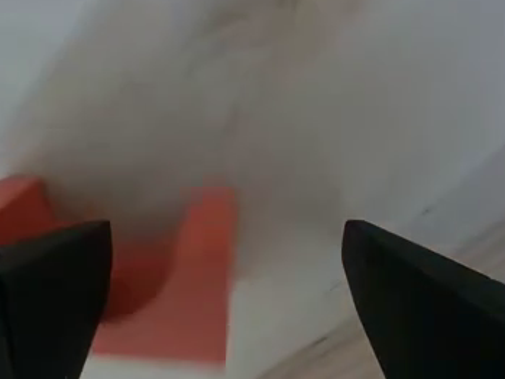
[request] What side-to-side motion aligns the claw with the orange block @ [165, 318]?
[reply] 1.4 centimetres to the left or so.
